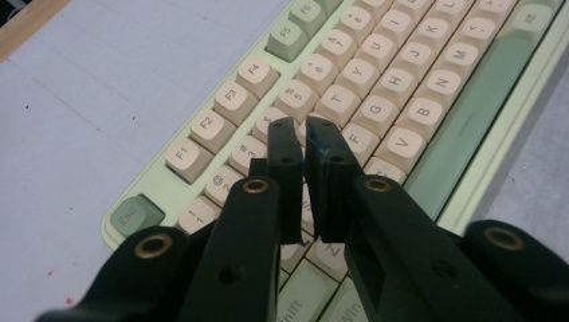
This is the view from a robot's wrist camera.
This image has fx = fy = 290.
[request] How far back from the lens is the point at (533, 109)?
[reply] 6.1 inches
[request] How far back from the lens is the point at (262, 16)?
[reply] 8.8 inches
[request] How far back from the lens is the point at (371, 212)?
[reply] 2.7 inches
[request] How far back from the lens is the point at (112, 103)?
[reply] 8.6 inches
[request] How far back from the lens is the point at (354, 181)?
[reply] 3.1 inches
